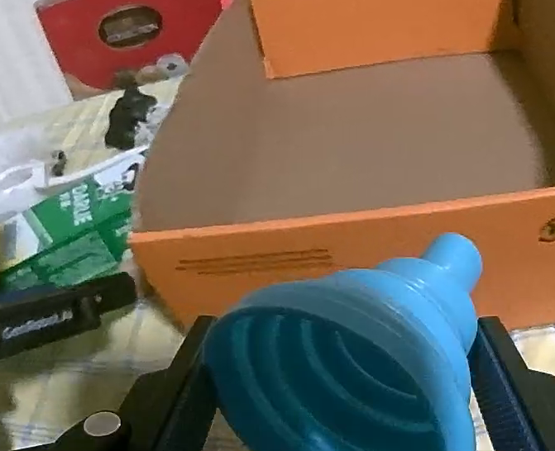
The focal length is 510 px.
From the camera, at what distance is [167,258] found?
0.21 m

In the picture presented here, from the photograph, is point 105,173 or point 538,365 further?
point 105,173

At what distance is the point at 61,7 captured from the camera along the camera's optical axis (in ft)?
2.39

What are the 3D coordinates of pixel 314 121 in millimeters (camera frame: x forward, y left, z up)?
(395, -29, 82)

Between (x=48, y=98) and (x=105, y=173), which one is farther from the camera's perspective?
(x=48, y=98)

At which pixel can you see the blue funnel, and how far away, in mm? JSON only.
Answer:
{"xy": [361, 388], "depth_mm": 108}

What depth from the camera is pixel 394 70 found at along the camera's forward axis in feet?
1.38

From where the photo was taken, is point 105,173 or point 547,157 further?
point 105,173

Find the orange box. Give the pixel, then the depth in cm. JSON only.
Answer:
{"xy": [410, 239], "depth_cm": 18.5}

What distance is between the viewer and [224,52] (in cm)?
36.5

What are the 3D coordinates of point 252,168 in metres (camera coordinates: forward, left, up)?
(0.372, 0.018, 0.042)

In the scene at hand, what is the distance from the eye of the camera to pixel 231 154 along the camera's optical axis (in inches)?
13.77

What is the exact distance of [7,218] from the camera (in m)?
0.37

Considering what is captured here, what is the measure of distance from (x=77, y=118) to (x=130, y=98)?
0.305 ft

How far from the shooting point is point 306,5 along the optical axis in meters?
0.41

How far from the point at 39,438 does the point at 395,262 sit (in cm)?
24.4

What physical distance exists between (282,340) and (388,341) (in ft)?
0.11

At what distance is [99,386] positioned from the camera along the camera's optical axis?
268 mm

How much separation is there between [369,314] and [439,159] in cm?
27.0
